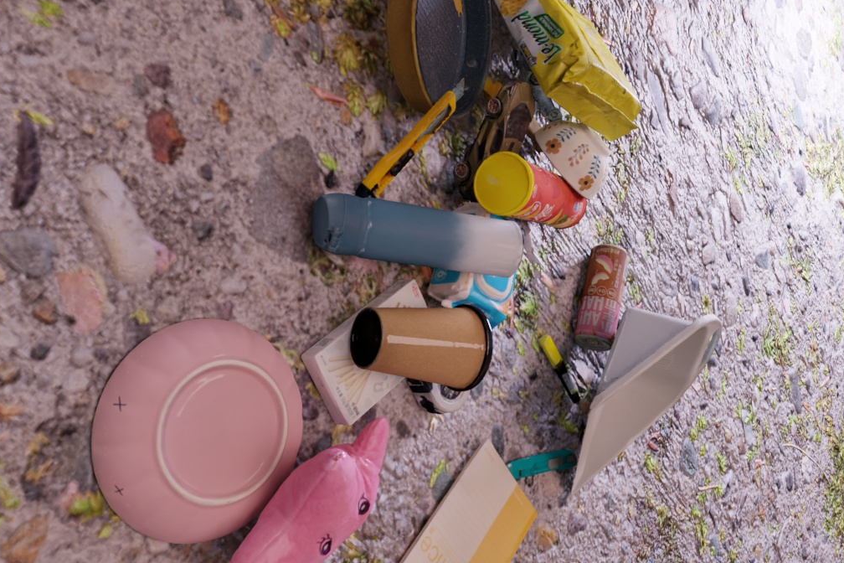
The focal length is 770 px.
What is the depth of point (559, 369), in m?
1.046
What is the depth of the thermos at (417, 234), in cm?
79.9
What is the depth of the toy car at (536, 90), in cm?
103.9
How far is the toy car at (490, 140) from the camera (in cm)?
91.5
